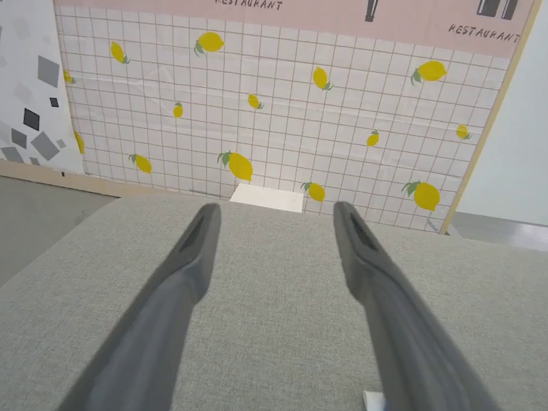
Compute the depth of the point at (179, 110) in camera coordinates. Give it in centimeters.

87.3

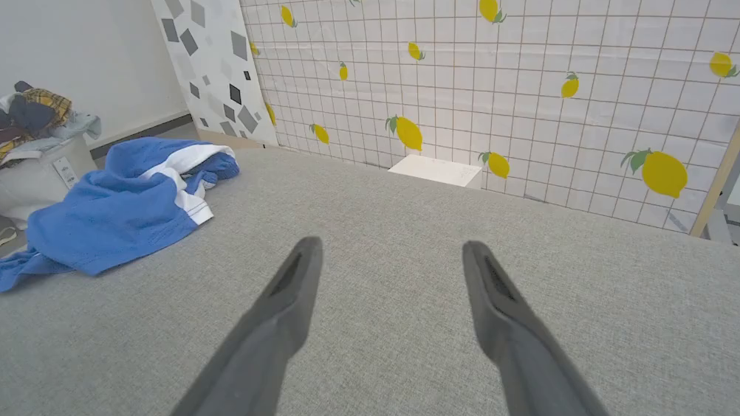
Compute the depth of the point at (527, 7) in camera coordinates. Give it in centimeters.

69.8

